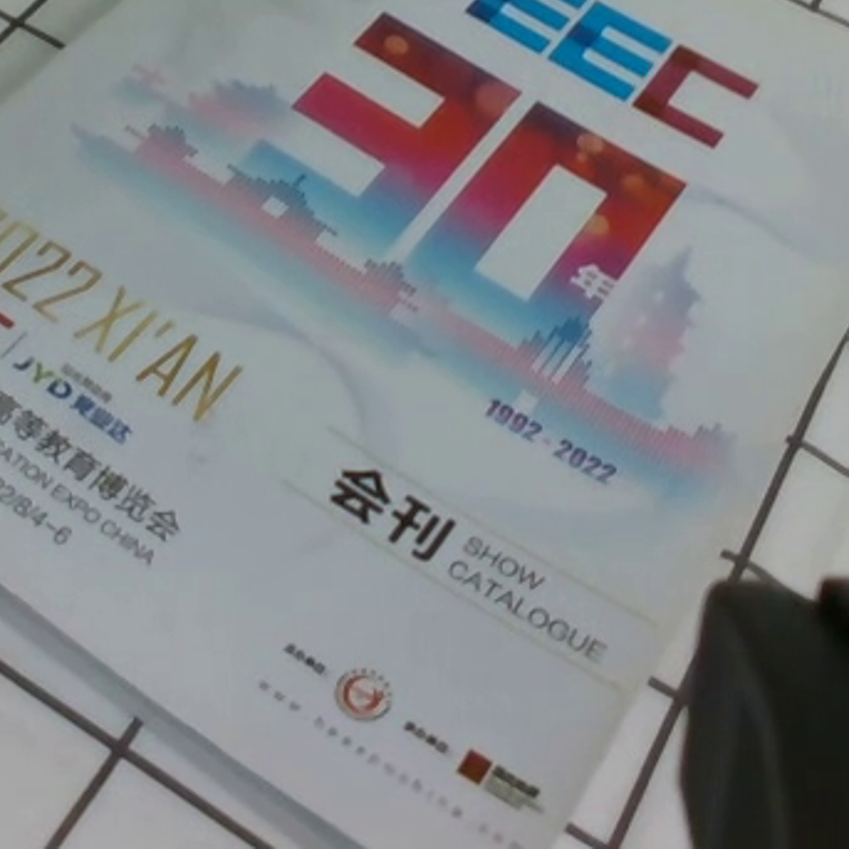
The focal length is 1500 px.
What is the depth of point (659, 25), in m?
0.448
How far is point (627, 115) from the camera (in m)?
0.425
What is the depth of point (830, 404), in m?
0.387
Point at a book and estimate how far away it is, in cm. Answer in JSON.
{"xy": [362, 308], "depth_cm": 37.5}
